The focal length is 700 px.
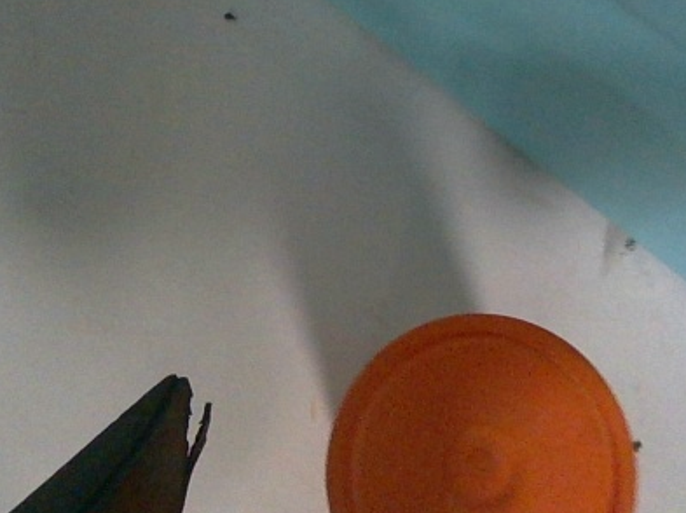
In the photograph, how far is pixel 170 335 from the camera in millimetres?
186

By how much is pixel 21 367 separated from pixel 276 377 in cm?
6.5

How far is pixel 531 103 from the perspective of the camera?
0.537ft

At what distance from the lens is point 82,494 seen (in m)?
0.08

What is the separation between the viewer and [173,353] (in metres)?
0.18

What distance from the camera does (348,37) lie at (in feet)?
0.68

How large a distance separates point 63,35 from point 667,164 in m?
0.17

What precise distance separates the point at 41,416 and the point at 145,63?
0.332ft

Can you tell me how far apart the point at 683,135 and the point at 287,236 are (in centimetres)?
10.4

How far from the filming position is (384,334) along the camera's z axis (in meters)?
0.19

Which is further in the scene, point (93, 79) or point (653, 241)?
point (93, 79)

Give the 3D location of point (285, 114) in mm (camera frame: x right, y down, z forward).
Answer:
(-16, -41, 200)

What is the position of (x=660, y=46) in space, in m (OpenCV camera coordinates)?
(0.053, -0.035, 0.111)

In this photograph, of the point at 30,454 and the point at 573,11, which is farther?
the point at 30,454

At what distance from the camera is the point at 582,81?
139 mm

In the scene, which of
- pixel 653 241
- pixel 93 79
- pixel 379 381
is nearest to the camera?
pixel 379 381

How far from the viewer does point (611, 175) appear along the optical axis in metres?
0.16

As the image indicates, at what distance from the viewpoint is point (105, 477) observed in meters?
0.08

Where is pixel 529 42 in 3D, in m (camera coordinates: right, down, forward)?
(0.039, -0.045, 0.141)

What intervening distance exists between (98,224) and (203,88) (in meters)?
0.05

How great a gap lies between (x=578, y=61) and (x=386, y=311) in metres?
0.08

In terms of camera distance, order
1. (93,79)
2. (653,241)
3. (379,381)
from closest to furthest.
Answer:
(379,381) < (653,241) < (93,79)
